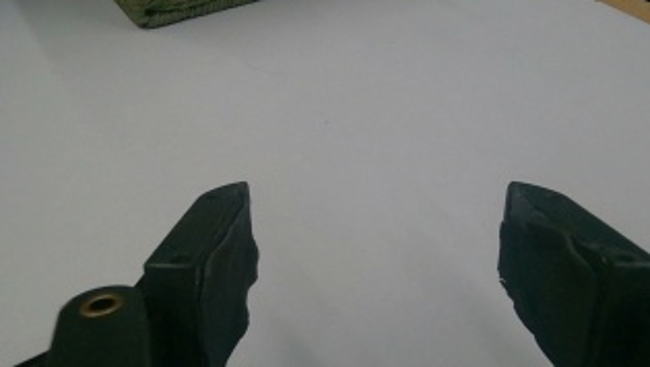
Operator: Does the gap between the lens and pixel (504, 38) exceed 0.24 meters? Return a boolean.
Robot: True
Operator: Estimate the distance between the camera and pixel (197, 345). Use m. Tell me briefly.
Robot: Pixel (197, 345) sits 0.070 meters from the camera.
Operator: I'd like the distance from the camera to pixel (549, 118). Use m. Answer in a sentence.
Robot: In this image, the depth of pixel (549, 118) is roughly 0.249 meters.
